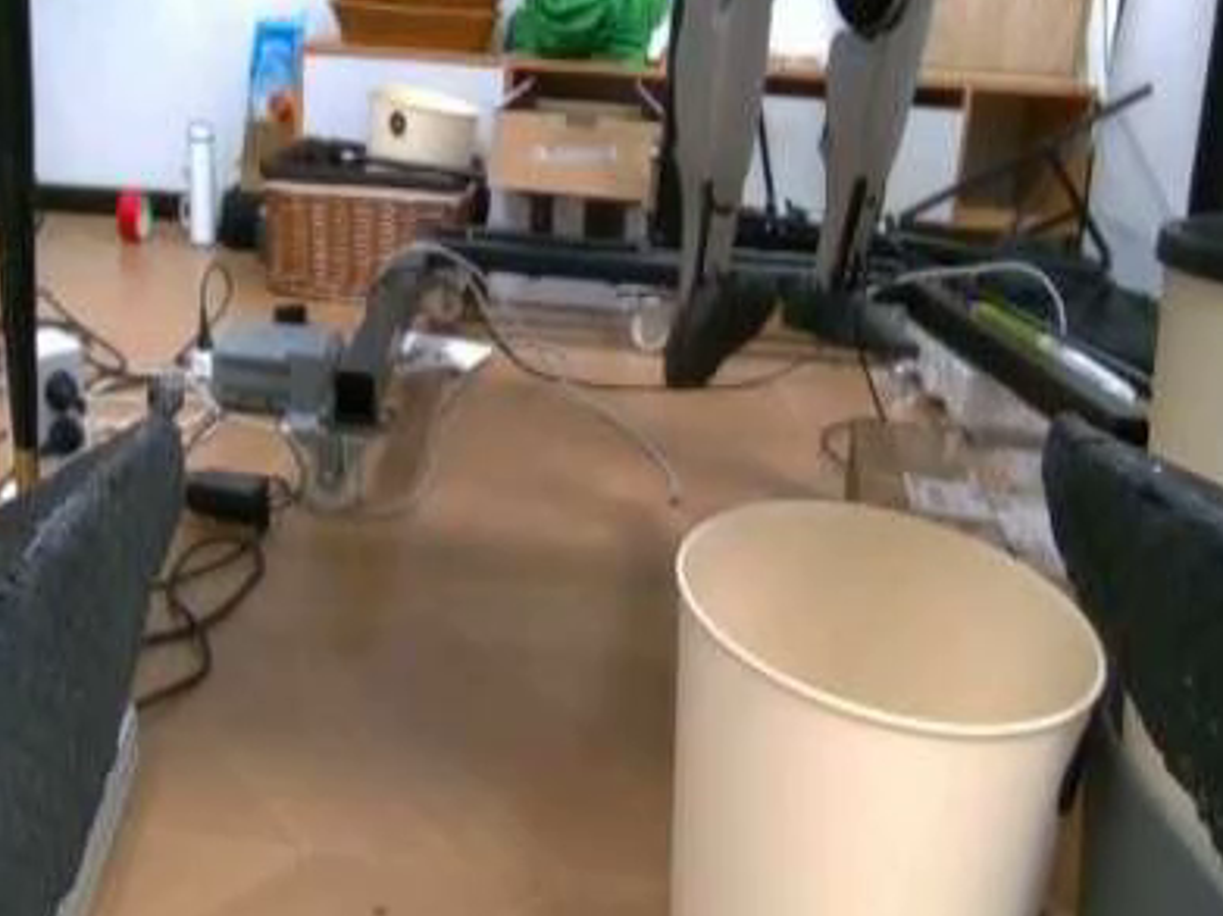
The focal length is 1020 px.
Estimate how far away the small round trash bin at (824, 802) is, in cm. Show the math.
Real size ≈ 18.8 cm
Edges: (676, 800), (1051, 806)
Size in the image = √((1051 - 676)² + (806 - 800)²) = 375 px
Distance = focal length · real size / size in the image = 1020 · 18.8 / 375 = 51.1 cm
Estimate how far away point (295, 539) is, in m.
1.221
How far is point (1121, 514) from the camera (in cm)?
10.7
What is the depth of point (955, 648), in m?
0.626
